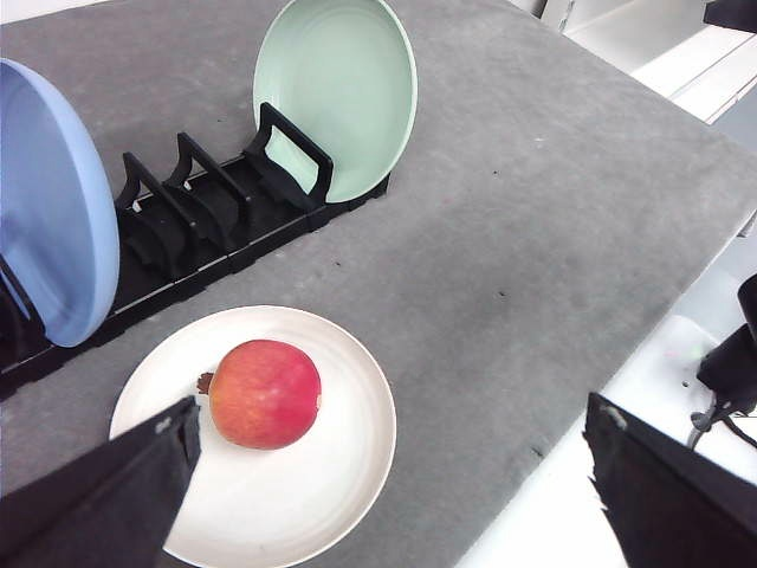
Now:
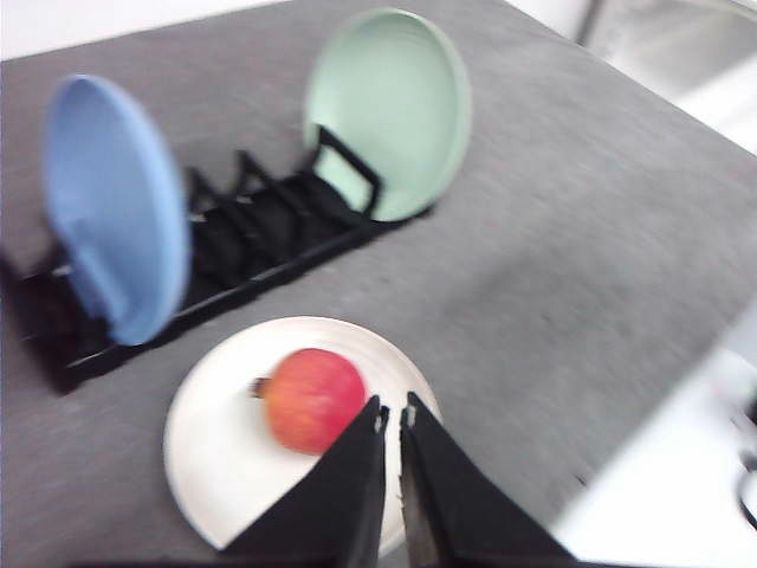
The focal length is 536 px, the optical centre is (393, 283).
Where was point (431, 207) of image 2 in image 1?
[385, 187]
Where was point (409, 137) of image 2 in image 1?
[356, 115]
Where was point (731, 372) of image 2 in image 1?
[683, 336]
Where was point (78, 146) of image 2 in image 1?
[0, 137]
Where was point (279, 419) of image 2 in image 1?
[228, 416]
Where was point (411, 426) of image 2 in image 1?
on the gripper
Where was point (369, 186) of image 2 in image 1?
[318, 167]
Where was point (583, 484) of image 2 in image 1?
[540, 455]
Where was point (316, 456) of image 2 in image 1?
[269, 450]
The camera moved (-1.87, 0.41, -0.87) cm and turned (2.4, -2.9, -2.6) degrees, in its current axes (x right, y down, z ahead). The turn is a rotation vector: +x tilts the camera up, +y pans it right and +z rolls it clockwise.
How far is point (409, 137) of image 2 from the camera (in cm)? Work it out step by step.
In image 1: (356, 115)
Lens distortion: small
Without the rotation = (356, 115) rotated by (-2.4, 2.9, 2.6) degrees = (391, 139)
Disparity in x = 391 - 409 = -18 px
Pixels from centre = 391 - 393 = -2 px
Depth = (focal length · move right - pixels from centre · move ahead) / disparity = (536 · (-1.87) - (-2) · (-0.87)) / (-18) = (-1002.32 - 1.74) / (-18) = -1004.06 / (-18) = 55.8 cm
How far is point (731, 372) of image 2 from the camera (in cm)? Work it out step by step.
In image 1: (683, 336)
Lens distortion: small
Without the rotation = (683, 336) rotated by (-2.4, 2.9, 2.6) degrees = (718, 375)
Disparity in x = 718 - 731 = -13 px
Pixels from centre = 718 - 393 = 325 px
Depth = (focal length · move right - pixels from centre · move ahead) / disparity = (536 · (-1.87) - 325 · (-0.87)) / (-13) = (-1002.32 - (-282.75)) / (-13) = -719.57 / (-13) = 55.4 cm
